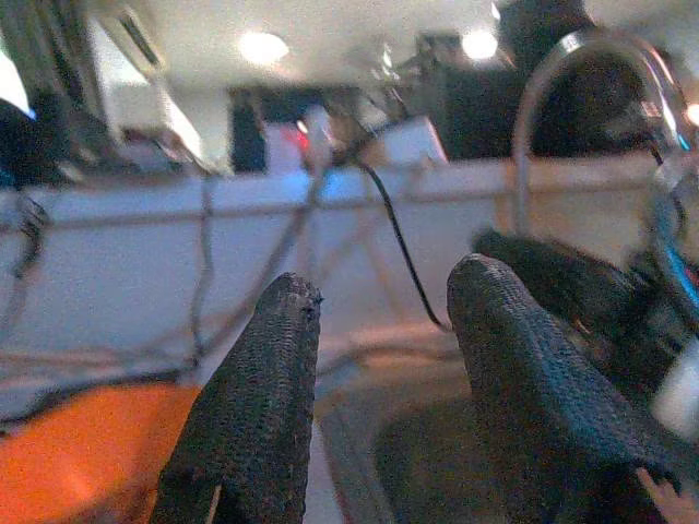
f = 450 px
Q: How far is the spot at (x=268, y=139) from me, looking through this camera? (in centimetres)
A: 54.6 centimetres
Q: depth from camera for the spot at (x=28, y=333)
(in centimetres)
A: 46.4 centimetres
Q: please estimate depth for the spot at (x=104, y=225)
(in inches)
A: 18.3 inches
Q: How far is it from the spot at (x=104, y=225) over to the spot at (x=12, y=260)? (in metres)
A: 0.097 metres
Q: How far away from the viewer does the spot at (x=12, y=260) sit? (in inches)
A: 17.9 inches
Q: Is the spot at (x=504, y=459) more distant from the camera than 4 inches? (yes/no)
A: no
